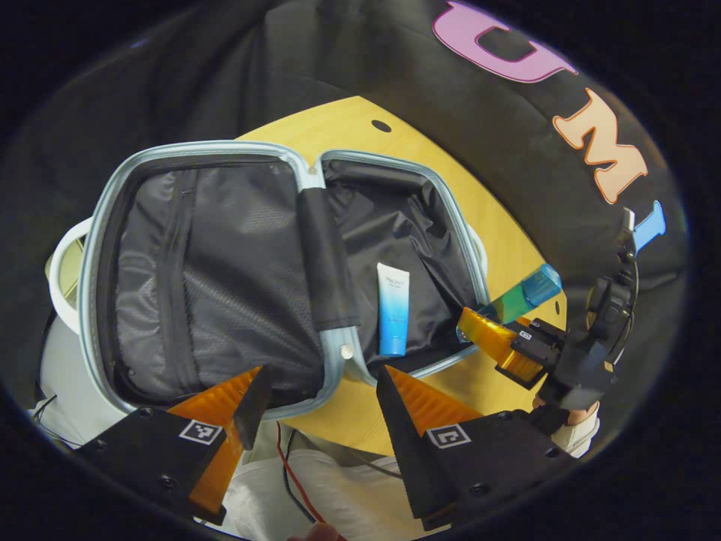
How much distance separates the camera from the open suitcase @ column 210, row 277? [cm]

~17.8 cm

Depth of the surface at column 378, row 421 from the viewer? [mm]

~260 mm

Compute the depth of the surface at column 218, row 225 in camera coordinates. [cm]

~19.7 cm

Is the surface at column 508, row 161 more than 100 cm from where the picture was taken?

no

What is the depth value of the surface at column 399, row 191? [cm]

~36.2 cm

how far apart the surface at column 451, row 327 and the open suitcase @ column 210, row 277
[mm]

~320 mm

